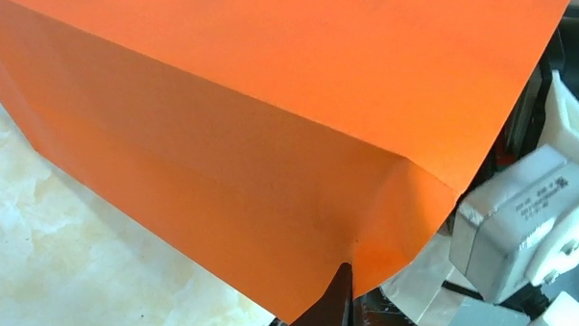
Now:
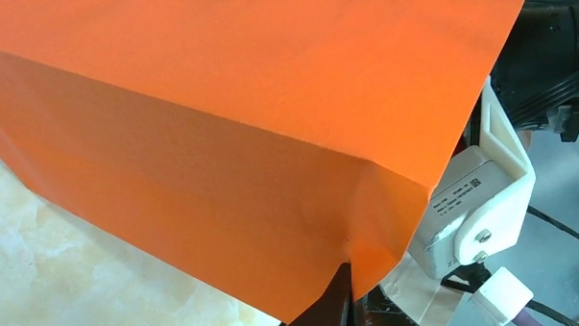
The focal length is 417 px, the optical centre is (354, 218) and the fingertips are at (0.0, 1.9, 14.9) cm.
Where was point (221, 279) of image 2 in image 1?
[222, 267]
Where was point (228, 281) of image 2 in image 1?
[228, 270]
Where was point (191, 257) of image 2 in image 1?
[195, 241]
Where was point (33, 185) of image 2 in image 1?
[44, 151]
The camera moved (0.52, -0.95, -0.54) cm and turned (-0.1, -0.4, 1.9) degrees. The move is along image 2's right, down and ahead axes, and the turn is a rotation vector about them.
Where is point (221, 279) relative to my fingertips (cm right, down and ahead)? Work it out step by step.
Same point in image 1: (222, 267)
Lens distortion: small
Without the rotation = (222, 267) rotated by (0.1, 0.4, -1.9) degrees = (227, 270)
Parallax in y = 270 - 279 = -9 px, too small to triangulate
Estimated depth: about 18.4 cm
Right of the camera = (x - centre x) * depth / focal length = (221 - 354) * 18.4 / 417 = -5.9 cm
Down from the camera = (y - centre y) * depth / focal length = (279 - 218) * 18.4 / 417 = 2.7 cm
Offset = (right, down, depth) - fingertips = (-5.9, 2.7, 18.4) - (0.0, 1.9, 14.9) = (-5.9, 0.8, 3.5) cm
Between the fingers? no
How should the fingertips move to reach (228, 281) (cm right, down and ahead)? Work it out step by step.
Same point in image 1: (228, 270)
Lens distortion: small
Without the rotation = (228, 270) rotated by (0.1, 0.4, -1.9) degrees = (233, 273)
Parallax in y = 273 - 281 = -8 px, too small to triangulate
Estimated depth: about 18.2 cm
Right of the camera = (x - centre x) * depth / focal length = (228 - 354) * 18.2 / 417 = -5.5 cm
Down from the camera = (y - centre y) * depth / focal length = (281 - 218) * 18.2 / 417 = 2.7 cm
Offset = (right, down, depth) - fingertips = (-5.5, 2.7, 18.2) - (0.0, 1.9, 14.9) = (-5.5, 0.8, 3.3) cm
Between the fingers? no
